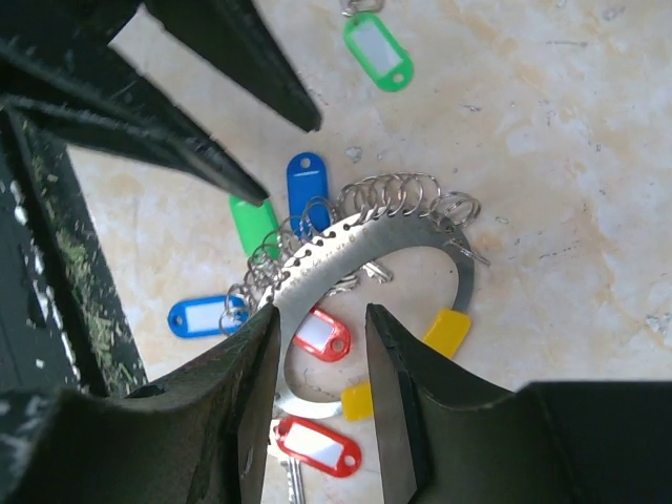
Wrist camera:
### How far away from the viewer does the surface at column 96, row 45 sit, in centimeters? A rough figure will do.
Depth: 10 centimeters.

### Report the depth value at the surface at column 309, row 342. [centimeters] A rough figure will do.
Estimated at 22 centimeters.

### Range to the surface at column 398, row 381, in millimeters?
Roughly 87 millimeters.

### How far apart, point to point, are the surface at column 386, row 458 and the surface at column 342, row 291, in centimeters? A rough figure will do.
I get 13 centimeters.

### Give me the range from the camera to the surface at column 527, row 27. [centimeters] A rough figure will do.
21 centimeters from the camera.

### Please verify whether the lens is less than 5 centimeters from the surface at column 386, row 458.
no

